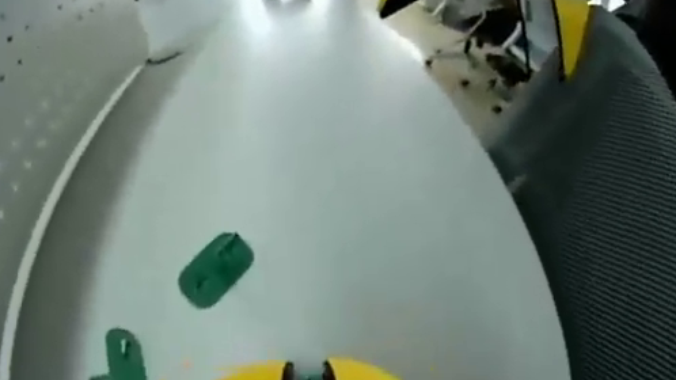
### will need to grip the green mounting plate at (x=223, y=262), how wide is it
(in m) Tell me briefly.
I'd put it at 0.024 metres.

